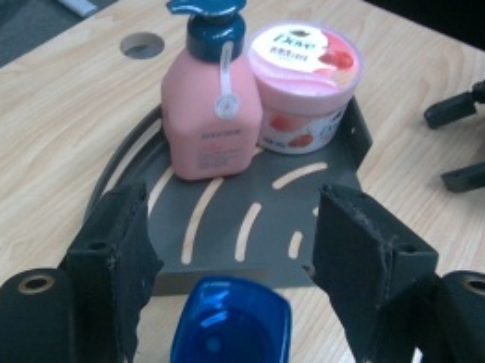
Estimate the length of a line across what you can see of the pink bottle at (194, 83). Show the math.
True span ~ 6.7 cm
Endpoints: (161, 88), (253, 75)
Apparent span = sqrt((253 - 161)**2 + (88 - 75)**2) = 93 px
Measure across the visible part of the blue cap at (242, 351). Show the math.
True span ~ 3.1 cm
Endpoints: (173, 344), (287, 357)
Apparent span = sqrt((287 - 173)**2 + (357 - 344)**2) = 115 px
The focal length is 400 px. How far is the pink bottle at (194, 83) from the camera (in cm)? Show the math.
Depth = focal length * true span / apparent span = 400 * 6.7 / 93 = 28.8 cm
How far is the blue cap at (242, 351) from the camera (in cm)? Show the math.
Depth = focal length * true span / apparent span = 400 * 3.1 / 115 = 10.8 cm
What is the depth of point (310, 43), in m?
0.337
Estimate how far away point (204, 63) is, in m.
0.259
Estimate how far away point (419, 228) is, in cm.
32.3
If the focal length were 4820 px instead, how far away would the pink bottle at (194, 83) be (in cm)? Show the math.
Depth = focal length * true span / apparent span = 4820 * 6.7 / 93 = 347.2 cm
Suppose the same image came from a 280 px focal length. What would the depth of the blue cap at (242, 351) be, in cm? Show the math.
Depth = focal length * true span / apparent span = 280 * 3.1 / 115 = 7.5 cm
